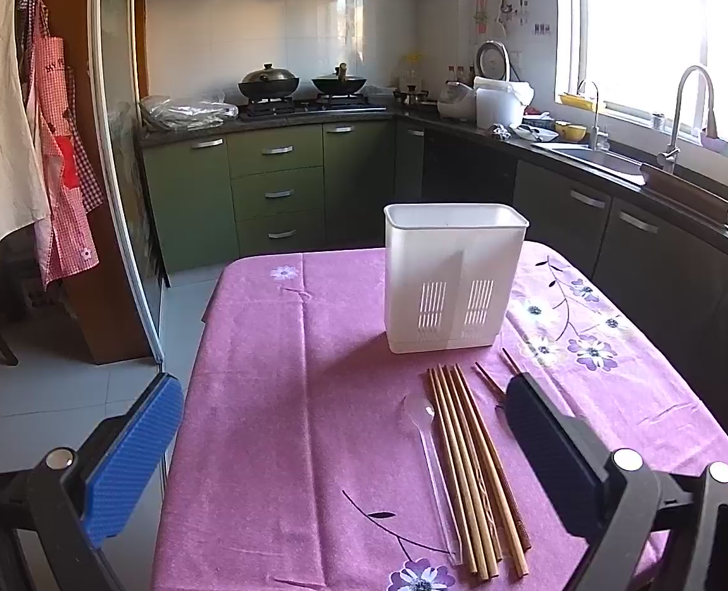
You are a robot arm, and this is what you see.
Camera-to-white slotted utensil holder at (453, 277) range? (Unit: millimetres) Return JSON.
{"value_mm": 387}
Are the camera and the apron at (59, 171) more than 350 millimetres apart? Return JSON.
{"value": true}
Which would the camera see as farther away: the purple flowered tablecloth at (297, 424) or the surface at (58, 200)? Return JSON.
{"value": "surface at (58, 200)"}
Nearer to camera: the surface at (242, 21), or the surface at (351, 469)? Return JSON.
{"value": "surface at (351, 469)"}
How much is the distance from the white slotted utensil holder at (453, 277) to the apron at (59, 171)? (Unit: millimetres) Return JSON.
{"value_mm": 1146}
